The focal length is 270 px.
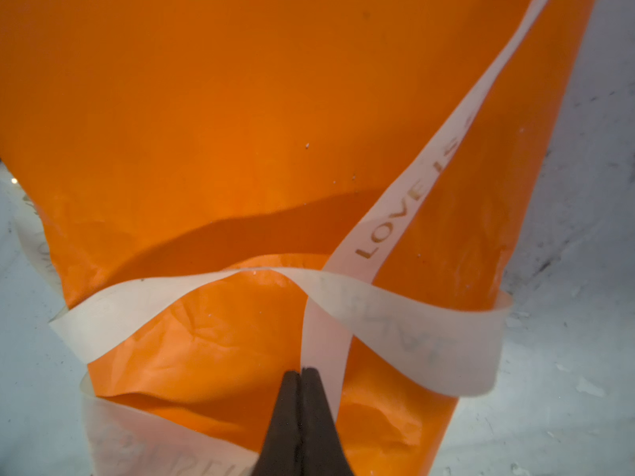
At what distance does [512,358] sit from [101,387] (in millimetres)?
214

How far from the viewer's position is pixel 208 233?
0.415ft

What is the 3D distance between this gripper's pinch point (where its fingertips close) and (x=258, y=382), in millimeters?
48

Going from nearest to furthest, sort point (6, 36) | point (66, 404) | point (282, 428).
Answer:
1. point (282, 428)
2. point (6, 36)
3. point (66, 404)

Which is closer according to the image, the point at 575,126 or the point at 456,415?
the point at 575,126

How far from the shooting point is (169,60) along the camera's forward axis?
11.1 centimetres

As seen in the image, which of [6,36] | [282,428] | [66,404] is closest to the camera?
[282,428]

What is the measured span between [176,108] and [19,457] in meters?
0.358

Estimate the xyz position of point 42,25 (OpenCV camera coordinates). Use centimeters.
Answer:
(-11.9, -8.6, 10.5)

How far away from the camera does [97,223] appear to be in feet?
0.414

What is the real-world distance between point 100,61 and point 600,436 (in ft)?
0.861

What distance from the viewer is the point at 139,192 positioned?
125 mm

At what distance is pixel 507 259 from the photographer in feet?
0.399

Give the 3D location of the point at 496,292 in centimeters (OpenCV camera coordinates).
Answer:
(7.7, 2.2, 12.2)

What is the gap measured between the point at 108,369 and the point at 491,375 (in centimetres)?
19.7

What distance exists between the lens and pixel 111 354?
0.141 meters

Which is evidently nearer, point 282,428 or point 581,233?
point 282,428

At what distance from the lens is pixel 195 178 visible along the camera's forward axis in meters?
0.123

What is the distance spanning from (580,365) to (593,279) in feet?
0.113

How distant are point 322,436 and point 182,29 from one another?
14.6 centimetres

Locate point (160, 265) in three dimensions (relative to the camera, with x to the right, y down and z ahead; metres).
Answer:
(-0.080, 0.013, 0.130)

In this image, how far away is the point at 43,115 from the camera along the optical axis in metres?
0.114

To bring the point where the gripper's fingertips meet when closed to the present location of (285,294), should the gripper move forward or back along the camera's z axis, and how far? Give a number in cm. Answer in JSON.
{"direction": "forward", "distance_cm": 3.1}

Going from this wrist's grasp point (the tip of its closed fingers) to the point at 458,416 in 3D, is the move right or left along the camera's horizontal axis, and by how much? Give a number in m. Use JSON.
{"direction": "right", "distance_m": 0.075}

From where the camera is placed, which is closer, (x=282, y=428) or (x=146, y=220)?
(x=282, y=428)

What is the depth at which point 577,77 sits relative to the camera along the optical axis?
0.113 metres

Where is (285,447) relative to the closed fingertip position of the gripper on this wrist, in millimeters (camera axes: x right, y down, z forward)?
(0, -3, -33)
